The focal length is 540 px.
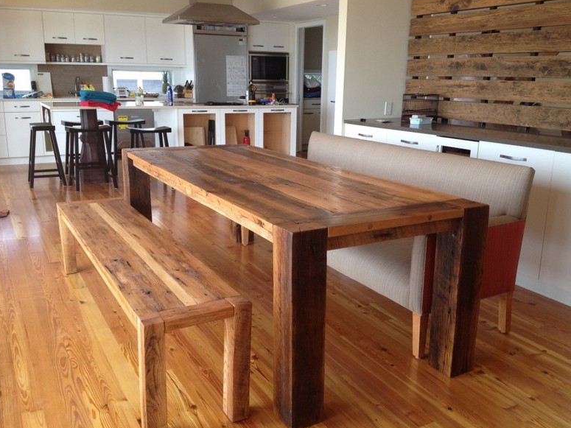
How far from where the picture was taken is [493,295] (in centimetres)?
245

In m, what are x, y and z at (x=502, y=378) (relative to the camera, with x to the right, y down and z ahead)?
(0.89, 0.67, 2.19)

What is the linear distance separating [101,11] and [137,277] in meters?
6.63

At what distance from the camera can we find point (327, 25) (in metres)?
7.93

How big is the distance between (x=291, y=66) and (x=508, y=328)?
685 cm

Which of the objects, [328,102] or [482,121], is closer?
[482,121]

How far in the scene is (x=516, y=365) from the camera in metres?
2.29

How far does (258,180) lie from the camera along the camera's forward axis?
98.4 inches

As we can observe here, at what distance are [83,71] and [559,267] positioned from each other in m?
7.15

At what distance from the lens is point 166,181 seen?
8.91 feet

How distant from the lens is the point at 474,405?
2.00 meters

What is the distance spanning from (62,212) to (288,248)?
6.34 ft

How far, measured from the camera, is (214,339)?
249 centimetres

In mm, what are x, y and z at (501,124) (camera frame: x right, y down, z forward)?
(1582, -653, 3926)

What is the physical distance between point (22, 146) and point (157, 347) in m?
6.39

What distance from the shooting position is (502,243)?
2.38 metres

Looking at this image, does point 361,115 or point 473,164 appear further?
point 361,115

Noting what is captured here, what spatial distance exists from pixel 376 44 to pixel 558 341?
2956mm

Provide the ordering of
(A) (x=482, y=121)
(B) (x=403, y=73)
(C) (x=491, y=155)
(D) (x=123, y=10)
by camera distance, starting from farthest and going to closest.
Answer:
(D) (x=123, y=10) > (B) (x=403, y=73) > (A) (x=482, y=121) > (C) (x=491, y=155)

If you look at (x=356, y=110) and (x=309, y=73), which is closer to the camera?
(x=356, y=110)

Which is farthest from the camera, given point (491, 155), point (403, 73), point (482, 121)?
point (403, 73)

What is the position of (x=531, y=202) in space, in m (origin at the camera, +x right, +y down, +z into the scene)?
(1.37, -0.06, 2.99)

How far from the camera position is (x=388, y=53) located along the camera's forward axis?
4.65 m
